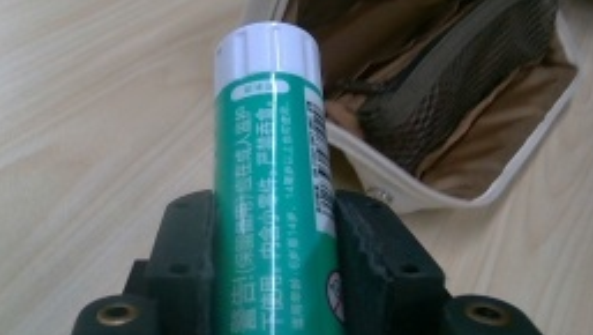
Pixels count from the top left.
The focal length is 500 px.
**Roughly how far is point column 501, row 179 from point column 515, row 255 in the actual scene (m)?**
0.033

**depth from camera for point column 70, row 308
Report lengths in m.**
0.160

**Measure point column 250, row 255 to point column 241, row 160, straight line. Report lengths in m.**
0.022

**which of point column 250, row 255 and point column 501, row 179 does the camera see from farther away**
point column 501, row 179

